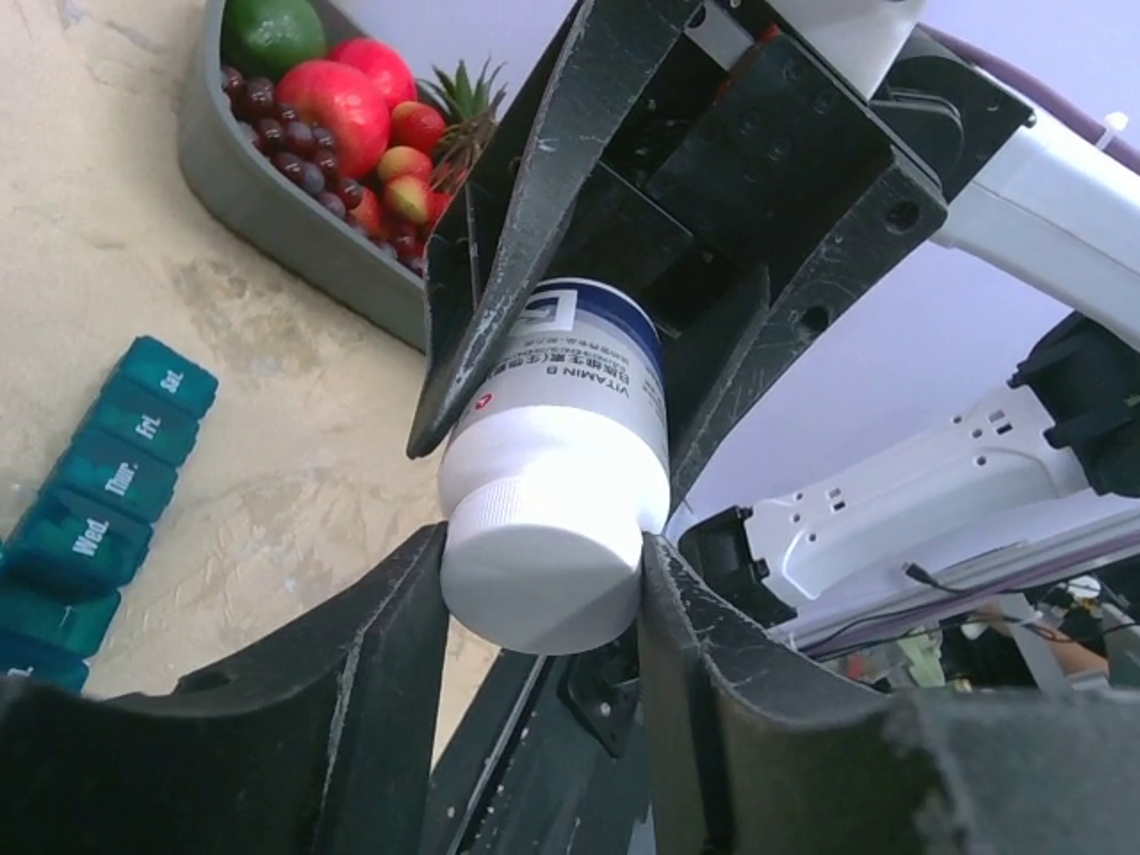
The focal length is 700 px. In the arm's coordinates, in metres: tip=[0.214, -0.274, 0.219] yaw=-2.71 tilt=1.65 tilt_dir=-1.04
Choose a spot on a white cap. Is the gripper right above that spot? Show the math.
White cap: pixel (540, 578)
Where the gripper would land: (75, 801)
Gap right in the image ~ -0.010 m, after correcting for the viewing angle (in raw pixels, the point is right of the landing spot)
Gap up in the image ~ -0.019 m, after correcting for the viewing angle (in raw pixels, the point is above the landing spot)
Image right, in the arm's axes = (cos(yaw), sin(yaw)) = (cos(-2.71), sin(-2.71)) = (-0.908, -0.418)
Image up, in the arm's axes = (-sin(yaw), cos(yaw)) = (0.418, -0.908)
Move = gap right * image right + gap up * image up = -0.010 * (-0.908, -0.418) + (-0.019) * (0.418, -0.908) = (0.001, 0.021) m
Goal = tip + move = (0.214, -0.274) + (0.001, 0.021) = (0.215, -0.253) m
Length of the move = sqrt(0.001**2 + 0.021**2) = 0.021 m
Lined up (within 0.02 m)? 0.021 >= 0.02, so no
